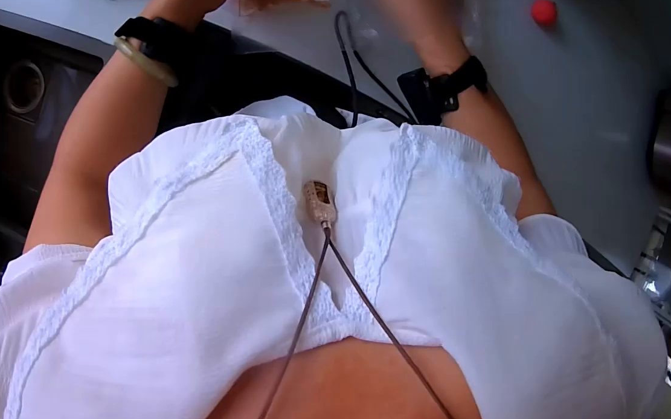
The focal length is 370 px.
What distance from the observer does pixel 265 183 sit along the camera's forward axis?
17.7 centimetres

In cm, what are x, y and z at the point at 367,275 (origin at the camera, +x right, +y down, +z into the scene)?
(1.5, 3.1, 17.3)

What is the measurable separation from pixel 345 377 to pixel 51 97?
28.34 inches

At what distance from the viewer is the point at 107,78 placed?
254 millimetres

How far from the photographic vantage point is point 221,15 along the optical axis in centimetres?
41.2

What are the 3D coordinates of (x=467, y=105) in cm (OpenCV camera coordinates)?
(13.4, -10.0, 34.3)

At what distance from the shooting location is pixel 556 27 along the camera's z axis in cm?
55.6

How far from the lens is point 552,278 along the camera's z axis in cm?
17.8

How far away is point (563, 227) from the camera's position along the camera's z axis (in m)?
0.28

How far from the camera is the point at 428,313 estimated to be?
15.6 cm

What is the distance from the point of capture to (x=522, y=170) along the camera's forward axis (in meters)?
0.34

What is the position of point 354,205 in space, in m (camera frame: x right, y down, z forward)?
(0.011, -0.002, 0.207)

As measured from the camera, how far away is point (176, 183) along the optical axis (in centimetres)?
17.2
